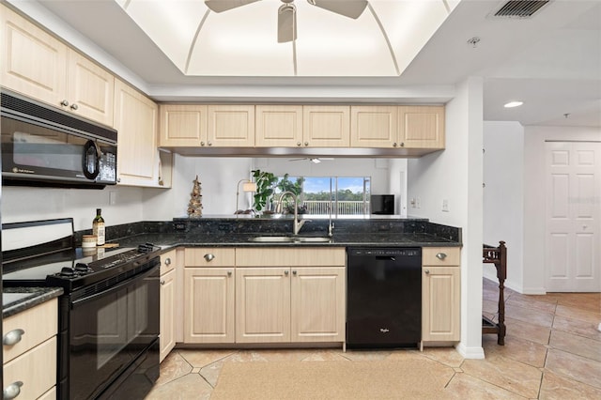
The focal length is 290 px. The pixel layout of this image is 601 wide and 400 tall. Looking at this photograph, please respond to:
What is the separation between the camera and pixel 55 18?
63.1 inches

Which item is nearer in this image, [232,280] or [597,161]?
[232,280]

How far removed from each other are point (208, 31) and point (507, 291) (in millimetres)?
4777

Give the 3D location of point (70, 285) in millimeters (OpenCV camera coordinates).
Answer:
(-1013, 379, 1275)

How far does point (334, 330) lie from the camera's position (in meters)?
2.40

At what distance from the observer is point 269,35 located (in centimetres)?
230

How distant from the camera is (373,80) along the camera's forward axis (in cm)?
243

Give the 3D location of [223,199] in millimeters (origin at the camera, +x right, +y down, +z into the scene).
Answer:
(-1398, -9, 5281)

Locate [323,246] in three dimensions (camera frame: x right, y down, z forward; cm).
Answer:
(19, 38, 239)

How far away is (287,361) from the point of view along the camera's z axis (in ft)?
7.53

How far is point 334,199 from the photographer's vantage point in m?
8.86

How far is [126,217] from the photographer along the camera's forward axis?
269 cm

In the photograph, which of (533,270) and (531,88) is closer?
(531,88)

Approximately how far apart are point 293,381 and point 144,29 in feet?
8.22

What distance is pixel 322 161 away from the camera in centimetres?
870

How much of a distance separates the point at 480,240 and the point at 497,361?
95 centimetres

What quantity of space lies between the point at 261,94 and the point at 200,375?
2289mm

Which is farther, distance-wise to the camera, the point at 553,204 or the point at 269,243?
the point at 553,204

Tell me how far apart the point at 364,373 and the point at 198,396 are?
3.83 feet

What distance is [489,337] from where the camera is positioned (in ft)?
8.84

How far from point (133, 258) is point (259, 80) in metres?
1.68
